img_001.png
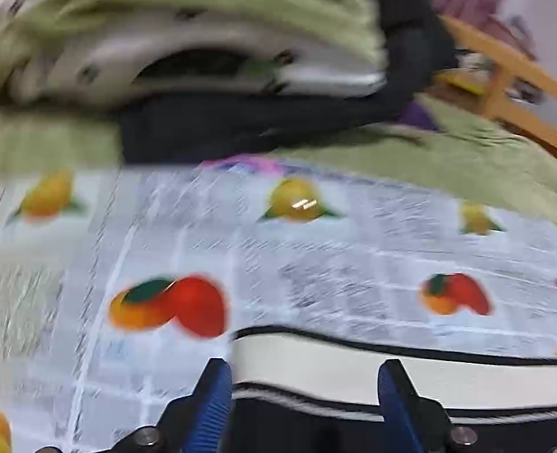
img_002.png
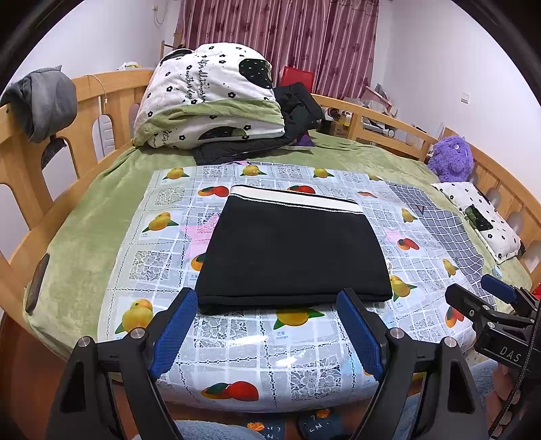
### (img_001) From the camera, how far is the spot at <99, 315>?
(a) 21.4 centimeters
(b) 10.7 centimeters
a

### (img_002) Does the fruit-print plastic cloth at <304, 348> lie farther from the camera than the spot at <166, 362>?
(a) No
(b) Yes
b

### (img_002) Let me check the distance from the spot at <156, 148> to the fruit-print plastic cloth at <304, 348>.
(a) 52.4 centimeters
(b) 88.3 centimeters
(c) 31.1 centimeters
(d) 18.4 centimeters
b

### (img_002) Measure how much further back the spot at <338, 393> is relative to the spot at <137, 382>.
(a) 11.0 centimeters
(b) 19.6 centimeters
b

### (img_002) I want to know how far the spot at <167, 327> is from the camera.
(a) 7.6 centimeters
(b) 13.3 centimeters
a

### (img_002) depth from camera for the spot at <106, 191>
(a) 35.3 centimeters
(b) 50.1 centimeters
b

